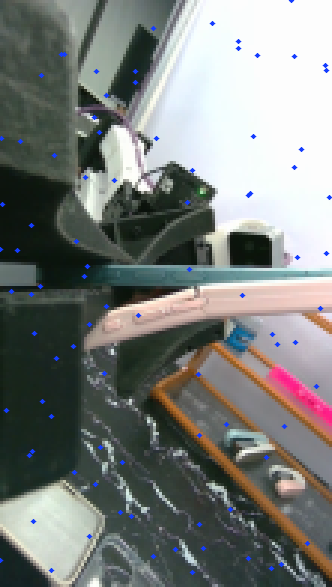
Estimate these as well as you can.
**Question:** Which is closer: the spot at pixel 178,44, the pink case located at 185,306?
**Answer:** the pink case located at 185,306

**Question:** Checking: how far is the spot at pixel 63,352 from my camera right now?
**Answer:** 3 cm

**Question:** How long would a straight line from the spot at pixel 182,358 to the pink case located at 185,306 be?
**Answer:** 68 cm

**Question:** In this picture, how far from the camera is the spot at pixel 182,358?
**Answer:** 76 cm

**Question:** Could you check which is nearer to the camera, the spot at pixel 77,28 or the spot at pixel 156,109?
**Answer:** the spot at pixel 156,109

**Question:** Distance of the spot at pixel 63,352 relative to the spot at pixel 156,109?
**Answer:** 89 cm

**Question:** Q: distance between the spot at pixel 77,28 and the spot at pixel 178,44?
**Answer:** 257 cm

